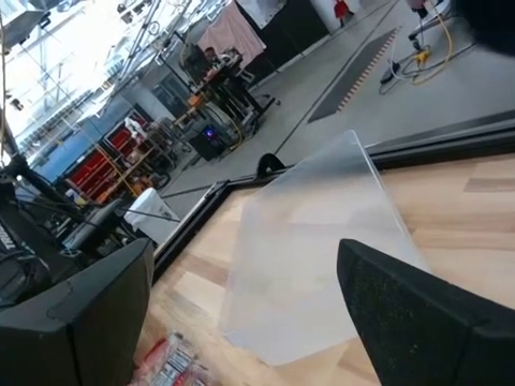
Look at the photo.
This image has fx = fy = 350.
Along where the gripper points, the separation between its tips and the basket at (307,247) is 28.8 centimetres.
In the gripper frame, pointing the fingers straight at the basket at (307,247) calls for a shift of 10.5 centimetres right and 15.9 centimetres down.
